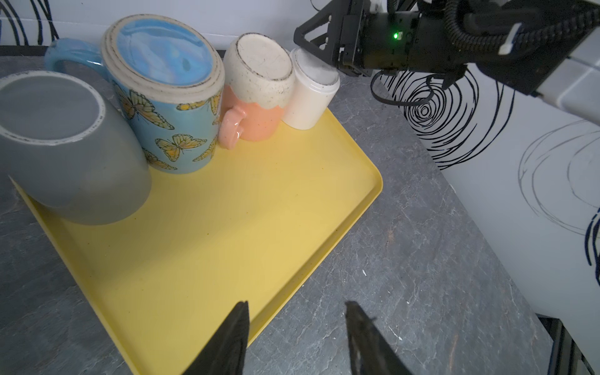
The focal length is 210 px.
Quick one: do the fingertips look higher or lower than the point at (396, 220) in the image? lower
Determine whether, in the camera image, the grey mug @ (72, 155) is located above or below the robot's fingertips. above
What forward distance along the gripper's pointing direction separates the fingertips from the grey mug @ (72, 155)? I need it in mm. roughly 65 mm
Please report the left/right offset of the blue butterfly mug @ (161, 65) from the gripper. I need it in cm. left by 9.9 cm
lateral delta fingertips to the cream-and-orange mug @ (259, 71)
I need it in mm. left by 38 mm
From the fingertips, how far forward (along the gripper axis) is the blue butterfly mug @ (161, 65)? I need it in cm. roughly 11.9 cm
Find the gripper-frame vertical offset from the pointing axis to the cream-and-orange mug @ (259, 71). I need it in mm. up by 95 mm
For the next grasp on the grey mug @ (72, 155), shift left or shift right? left
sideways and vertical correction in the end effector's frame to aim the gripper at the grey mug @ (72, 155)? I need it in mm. left by 138 mm, up by 48 mm
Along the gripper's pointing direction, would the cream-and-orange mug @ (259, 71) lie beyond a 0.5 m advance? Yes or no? no
